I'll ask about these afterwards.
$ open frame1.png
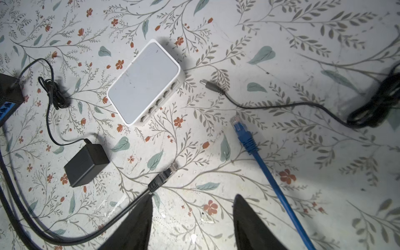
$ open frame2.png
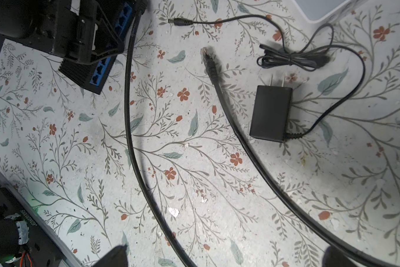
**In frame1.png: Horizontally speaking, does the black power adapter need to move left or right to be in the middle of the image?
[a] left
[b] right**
b

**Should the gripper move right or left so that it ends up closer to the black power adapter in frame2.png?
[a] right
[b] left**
a

